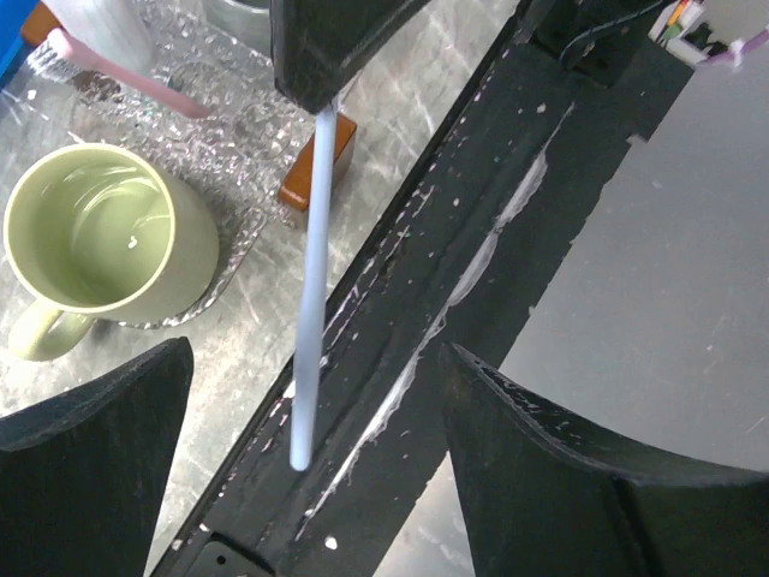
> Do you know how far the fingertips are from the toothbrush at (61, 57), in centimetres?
13.6 centimetres
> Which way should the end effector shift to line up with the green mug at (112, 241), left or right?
left
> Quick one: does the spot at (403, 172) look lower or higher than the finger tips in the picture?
higher
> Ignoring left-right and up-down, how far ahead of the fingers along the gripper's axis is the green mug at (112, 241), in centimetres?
17.0 centimetres
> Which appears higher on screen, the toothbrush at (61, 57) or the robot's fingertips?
the toothbrush at (61, 57)
